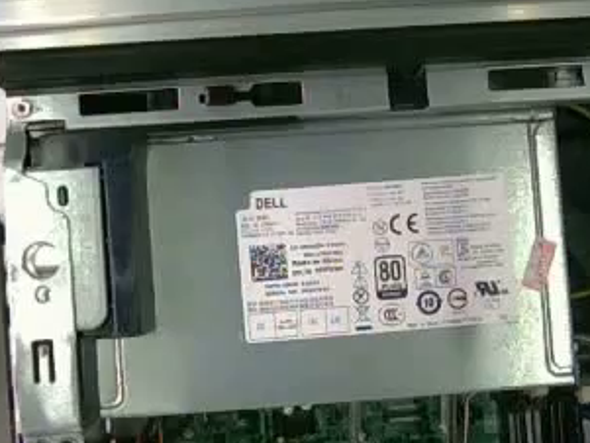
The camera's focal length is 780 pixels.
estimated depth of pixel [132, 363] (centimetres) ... 21.3
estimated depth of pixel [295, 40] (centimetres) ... 21.2
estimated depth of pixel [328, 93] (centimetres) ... 21.5
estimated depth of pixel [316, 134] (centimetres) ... 22.2
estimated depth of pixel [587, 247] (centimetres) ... 38.0
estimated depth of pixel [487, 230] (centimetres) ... 22.5
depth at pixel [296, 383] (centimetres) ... 21.7
